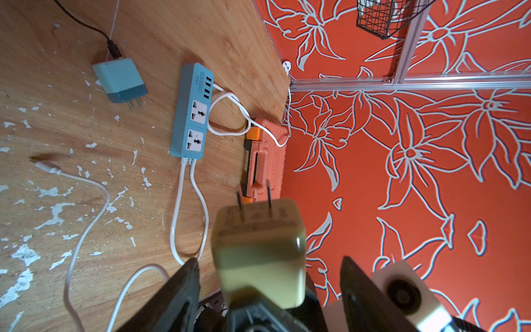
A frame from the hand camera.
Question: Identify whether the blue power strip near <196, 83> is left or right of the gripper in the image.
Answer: I'd say left.

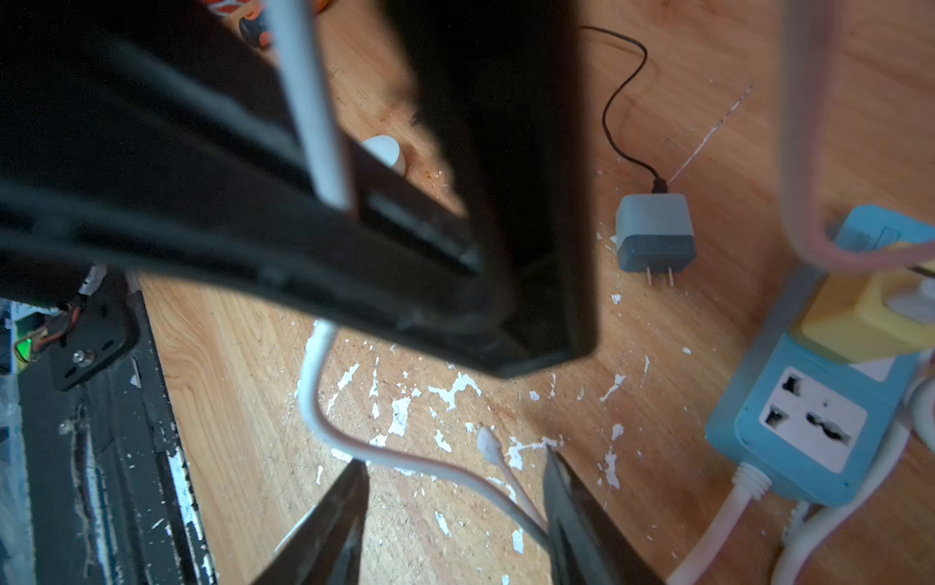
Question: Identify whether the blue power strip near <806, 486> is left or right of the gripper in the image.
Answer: I'd say right.

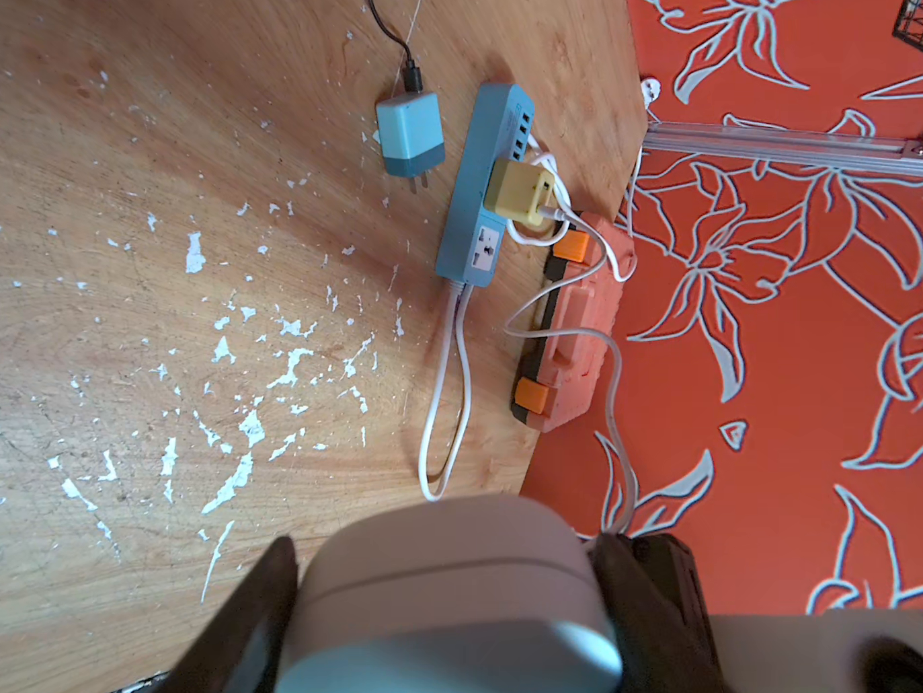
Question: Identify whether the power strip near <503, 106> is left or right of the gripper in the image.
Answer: I'd say right.

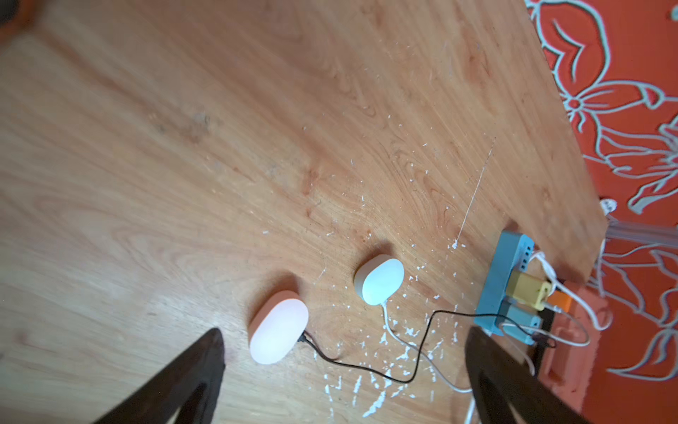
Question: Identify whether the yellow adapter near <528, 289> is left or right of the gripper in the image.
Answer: I'd say right.

